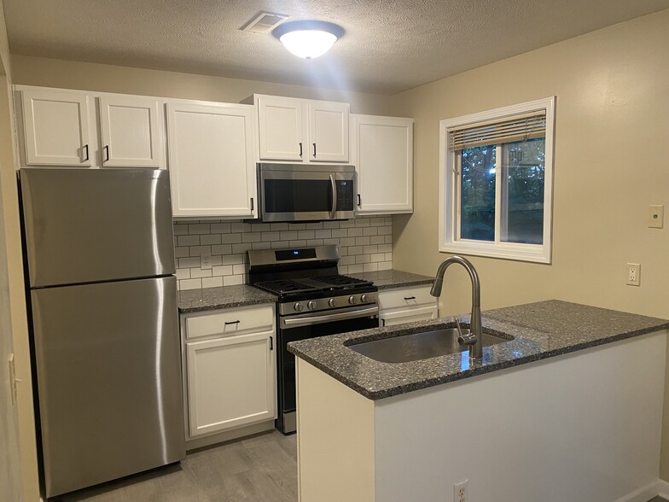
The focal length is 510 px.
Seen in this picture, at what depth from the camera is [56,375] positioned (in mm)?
2541

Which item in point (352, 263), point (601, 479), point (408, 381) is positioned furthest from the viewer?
point (352, 263)

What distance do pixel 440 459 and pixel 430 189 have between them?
97.4 inches

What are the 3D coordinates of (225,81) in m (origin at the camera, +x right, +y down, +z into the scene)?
(-0.76, -1.19, 3.57)

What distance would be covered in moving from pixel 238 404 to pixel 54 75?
2.29 m

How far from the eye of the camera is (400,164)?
4.02 m

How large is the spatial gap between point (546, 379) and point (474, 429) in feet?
1.35

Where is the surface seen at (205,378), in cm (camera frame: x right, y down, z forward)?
(-78, 77, 309)

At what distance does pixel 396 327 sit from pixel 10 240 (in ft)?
6.00

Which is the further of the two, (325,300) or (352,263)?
(352,263)

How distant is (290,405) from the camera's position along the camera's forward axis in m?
3.33

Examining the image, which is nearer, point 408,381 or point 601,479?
point 408,381

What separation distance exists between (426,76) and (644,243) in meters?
1.87

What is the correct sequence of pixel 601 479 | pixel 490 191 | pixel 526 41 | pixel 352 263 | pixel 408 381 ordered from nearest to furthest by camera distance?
pixel 408 381 → pixel 601 479 → pixel 526 41 → pixel 490 191 → pixel 352 263

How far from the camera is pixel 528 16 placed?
8.13 feet

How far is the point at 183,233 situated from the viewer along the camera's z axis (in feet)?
11.5

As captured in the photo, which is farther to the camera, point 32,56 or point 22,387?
point 32,56

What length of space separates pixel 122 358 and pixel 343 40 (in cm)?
208

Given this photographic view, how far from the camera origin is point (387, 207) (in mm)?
3986

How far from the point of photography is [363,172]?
3854mm

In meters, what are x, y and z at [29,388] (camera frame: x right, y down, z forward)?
(-1.46, 0.66, 2.45)

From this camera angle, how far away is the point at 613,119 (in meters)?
2.66

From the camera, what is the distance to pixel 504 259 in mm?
3352
